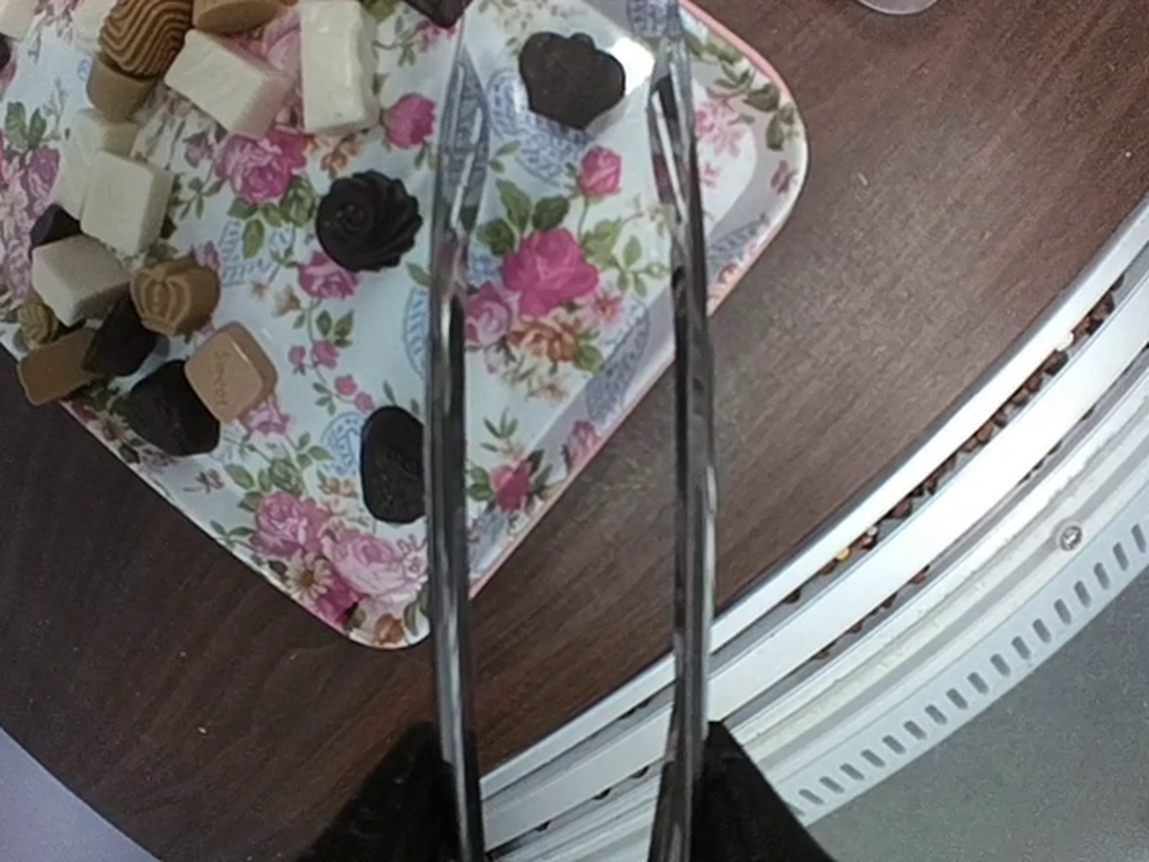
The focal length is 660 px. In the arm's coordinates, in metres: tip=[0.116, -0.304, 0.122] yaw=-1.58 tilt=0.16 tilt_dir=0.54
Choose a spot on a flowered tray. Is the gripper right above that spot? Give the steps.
Flowered tray: pixel (570, 336)
Spot straight below the gripper: (597, 477)
Error right in the picture ≈ -0.007 m
Error up in the picture ≈ 0.045 m
Picture right, in the arm's axes = (cos(yaw), sin(yaw)) = (cos(-1.58), sin(-1.58)) = (-0.009, -1.000)
Picture up, in the arm's axes = (-sin(yaw), cos(yaw)) = (1.000, -0.009)
Move = error right × picture right + error up × picture up = -0.007 × (-0.009, -1.000) + 0.045 × (1.000, -0.009) = (0.045, 0.007) m
Goal = tip + move = (0.116, -0.304) + (0.045, 0.007) = (0.161, -0.297) m
Distance to move = √(0.045² + 0.007²) = 0.046 m
Lined up (within 0.02 m)? 0.046 ≥ 0.02, so no
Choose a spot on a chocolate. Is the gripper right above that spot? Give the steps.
Chocolate: pixel (367, 217)
Spot straight below the gripper: (597, 477)
Error right in the picture ≈ -0.058 m
Error up in the picture ≈ 0.079 m
Picture right, in the arm's axes = (cos(yaw), sin(yaw)) = (cos(-1.58), sin(-1.58)) = (-0.009, -1.000)
Picture up, in the arm's axes = (-sin(yaw), cos(yaw)) = (1.000, -0.009)
Move = error right × picture right + error up × picture up = -0.058 × (-0.009, -1.000) + 0.079 × (1.000, -0.009) = (0.080, 0.057) m
Goal = tip + move = (0.116, -0.304) + (0.080, 0.057) = (0.196, -0.247) m
Distance to move = √(0.080² + 0.057²) = 0.098 m
Lined up (within 0.02 m)? 0.098 ≥ 0.02, so no
